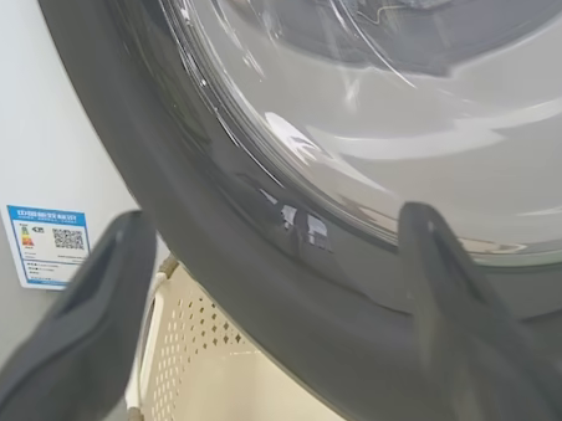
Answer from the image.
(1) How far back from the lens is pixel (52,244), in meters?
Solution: 0.571 m.
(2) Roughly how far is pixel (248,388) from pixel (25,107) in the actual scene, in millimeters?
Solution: 324 mm.
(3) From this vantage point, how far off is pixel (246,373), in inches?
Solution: 24.0 in.
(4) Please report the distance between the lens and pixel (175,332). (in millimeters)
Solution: 540 mm.
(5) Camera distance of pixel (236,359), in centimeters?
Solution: 61.5 cm.
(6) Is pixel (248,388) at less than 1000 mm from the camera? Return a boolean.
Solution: True
